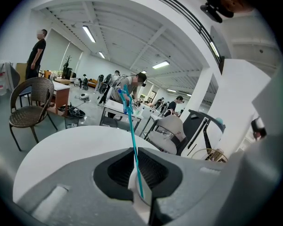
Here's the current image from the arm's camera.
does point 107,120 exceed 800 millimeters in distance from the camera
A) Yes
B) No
A) Yes
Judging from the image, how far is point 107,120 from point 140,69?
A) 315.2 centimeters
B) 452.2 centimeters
B) 452.2 centimeters
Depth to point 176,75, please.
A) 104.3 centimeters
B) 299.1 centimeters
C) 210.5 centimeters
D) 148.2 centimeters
B) 299.1 centimeters
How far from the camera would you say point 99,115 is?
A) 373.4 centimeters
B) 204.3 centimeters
B) 204.3 centimeters
